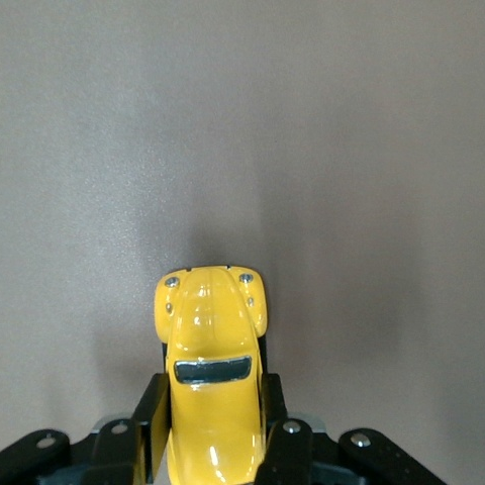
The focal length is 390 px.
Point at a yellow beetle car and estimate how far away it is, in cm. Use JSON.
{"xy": [210, 313], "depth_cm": 15.5}
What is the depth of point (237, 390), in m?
0.15
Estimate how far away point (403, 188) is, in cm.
18.7
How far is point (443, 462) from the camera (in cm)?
19.2
